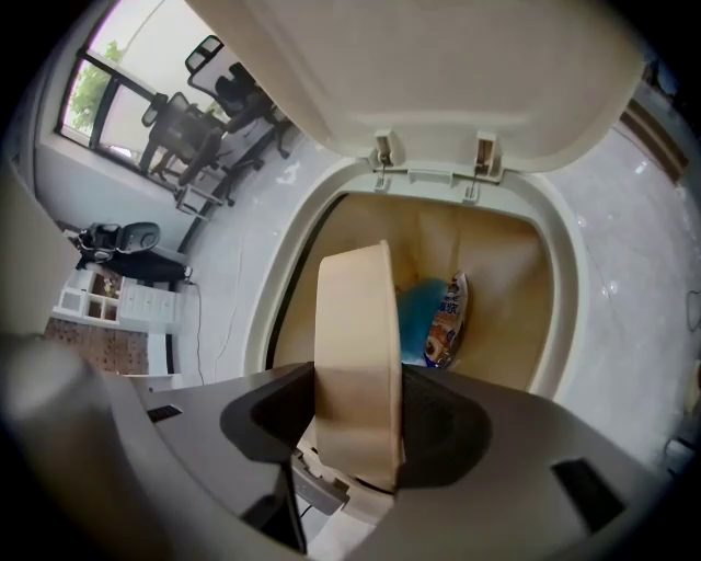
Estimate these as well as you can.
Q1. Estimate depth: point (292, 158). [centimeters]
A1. The depth is 87.1 centimeters.

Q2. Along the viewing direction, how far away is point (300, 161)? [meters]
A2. I'd estimate 0.824 meters.

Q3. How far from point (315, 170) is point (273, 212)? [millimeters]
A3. They're about 313 millimeters apart.

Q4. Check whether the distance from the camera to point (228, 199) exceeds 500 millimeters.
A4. yes

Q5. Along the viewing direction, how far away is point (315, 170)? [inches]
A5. It's 29.2 inches away.

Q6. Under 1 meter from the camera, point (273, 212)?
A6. yes

